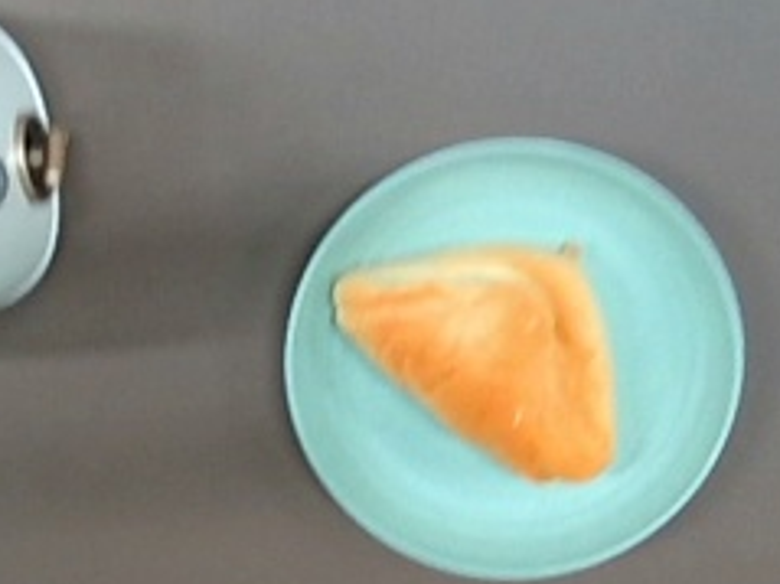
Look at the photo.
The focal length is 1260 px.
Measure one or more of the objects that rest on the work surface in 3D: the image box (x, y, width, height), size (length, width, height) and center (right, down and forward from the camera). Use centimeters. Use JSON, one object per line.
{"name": "light green plate", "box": [284, 137, 460, 444], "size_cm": [19.8, 19.8, 1.5], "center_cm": [5.5, 3.3, 57.3]}

